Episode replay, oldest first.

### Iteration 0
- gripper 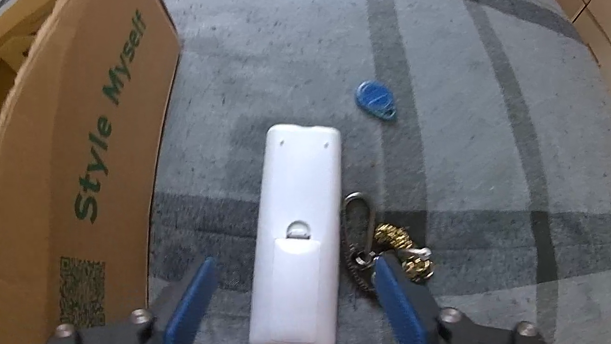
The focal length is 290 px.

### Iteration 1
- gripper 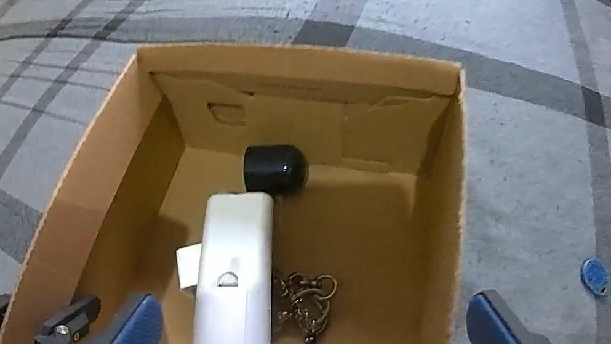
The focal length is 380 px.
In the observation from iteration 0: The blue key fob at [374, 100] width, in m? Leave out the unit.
0.031
